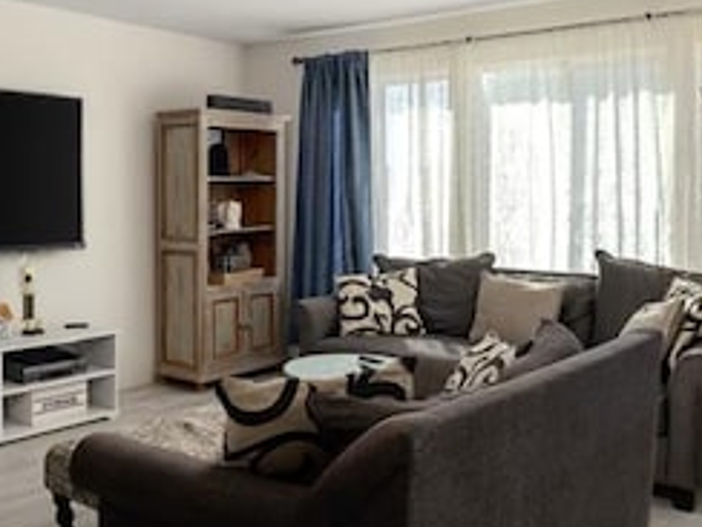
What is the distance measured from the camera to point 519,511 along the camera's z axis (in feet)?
6.60

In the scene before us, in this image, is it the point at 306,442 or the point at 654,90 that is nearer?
the point at 306,442

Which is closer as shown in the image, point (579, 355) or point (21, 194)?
point (579, 355)

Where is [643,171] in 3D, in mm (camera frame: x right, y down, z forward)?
(1546, -513, 4507)

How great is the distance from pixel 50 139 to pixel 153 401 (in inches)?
67.1

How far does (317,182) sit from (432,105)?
980 mm

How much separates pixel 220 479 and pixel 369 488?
1.37ft

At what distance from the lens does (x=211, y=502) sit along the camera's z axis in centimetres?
184

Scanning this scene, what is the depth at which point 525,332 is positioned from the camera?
4.39 m

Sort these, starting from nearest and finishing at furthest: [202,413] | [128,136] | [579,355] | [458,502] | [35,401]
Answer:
[458,502]
[579,355]
[202,413]
[35,401]
[128,136]

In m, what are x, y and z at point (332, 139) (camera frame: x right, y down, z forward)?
(-0.15, -0.86, 5.52)

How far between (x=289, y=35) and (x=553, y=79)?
200 cm

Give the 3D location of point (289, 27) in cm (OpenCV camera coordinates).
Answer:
(-44, -164, 548)

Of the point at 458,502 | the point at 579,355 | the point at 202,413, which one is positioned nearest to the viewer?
the point at 458,502

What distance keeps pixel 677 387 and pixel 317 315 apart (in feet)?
6.75

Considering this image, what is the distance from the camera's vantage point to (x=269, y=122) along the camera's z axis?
549 cm

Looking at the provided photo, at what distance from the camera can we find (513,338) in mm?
4389

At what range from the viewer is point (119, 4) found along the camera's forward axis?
180 inches

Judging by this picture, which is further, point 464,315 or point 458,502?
point 464,315

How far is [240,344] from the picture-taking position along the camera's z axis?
18.1ft

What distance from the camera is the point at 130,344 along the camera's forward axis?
524cm

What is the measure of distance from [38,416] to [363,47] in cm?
314

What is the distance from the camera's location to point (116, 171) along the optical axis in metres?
5.08
